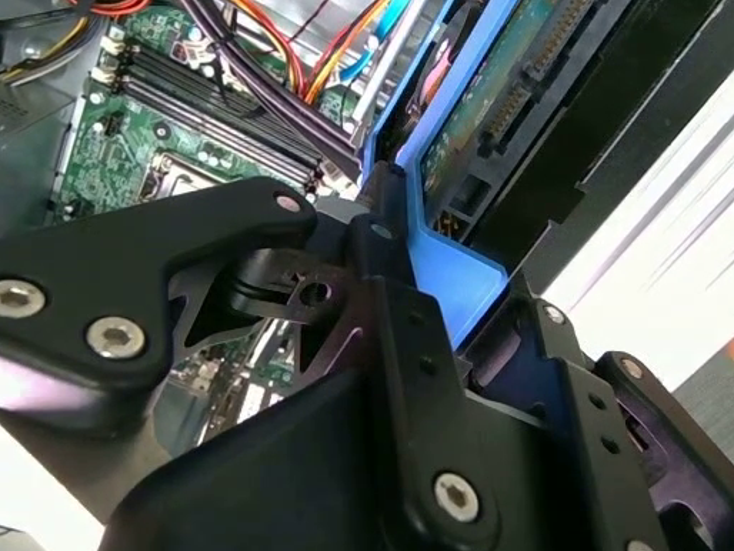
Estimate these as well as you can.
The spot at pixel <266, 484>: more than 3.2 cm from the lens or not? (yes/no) Yes
